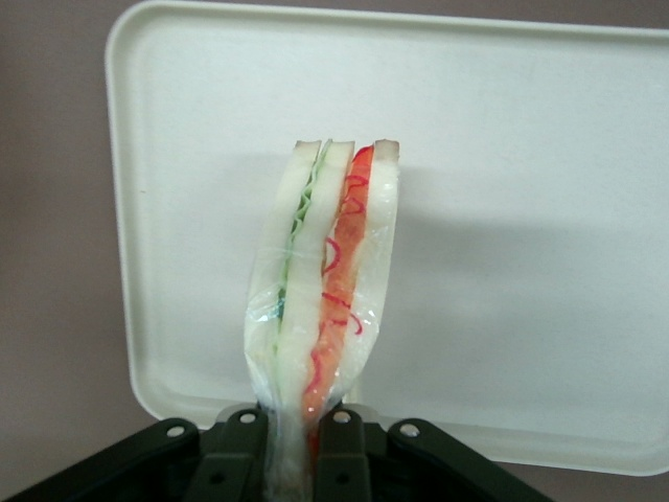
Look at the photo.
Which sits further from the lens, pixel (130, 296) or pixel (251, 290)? Pixel (130, 296)
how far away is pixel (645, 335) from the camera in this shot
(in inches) Approximately 10.1 inches
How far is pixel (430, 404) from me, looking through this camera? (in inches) Approximately 11.0 inches
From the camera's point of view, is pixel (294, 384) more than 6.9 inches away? No
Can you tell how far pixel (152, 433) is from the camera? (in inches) Approximately 4.3 inches
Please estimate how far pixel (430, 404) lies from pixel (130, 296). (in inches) Approximately 8.5 inches
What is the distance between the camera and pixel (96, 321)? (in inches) Approximately 11.1 inches
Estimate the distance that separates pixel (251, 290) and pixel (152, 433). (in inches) Approximately 2.0 inches
